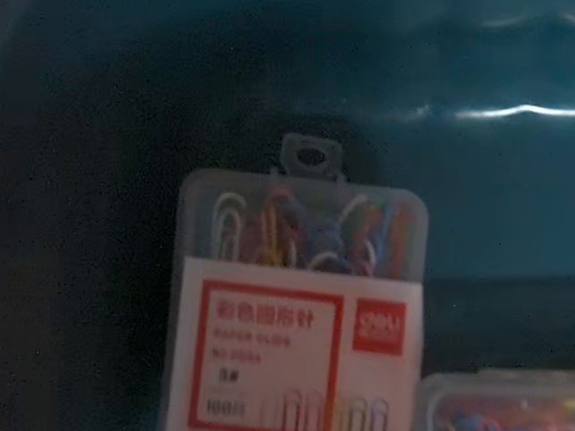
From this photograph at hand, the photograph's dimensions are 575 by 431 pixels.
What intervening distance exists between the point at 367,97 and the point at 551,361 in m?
0.070

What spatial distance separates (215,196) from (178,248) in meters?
0.012

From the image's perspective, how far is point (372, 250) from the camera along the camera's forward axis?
120 mm

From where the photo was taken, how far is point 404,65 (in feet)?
0.417

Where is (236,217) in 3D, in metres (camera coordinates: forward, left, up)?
(0.124, 0.010, -0.001)

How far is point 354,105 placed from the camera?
0.136 m

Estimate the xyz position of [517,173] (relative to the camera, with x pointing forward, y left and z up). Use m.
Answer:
(0.135, -0.053, 0.009)

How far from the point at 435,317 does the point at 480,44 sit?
5.6cm

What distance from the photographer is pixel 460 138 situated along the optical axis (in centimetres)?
13.6

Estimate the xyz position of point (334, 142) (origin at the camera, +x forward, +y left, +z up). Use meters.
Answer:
(0.137, -0.011, 0.015)

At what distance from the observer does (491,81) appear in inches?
5.10

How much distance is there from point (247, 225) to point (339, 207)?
1.9 centimetres

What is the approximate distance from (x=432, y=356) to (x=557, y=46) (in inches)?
2.64

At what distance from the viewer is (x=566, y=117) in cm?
13.4

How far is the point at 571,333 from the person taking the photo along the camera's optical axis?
132mm

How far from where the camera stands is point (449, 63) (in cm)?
12.6

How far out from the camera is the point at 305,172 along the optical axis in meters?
0.133
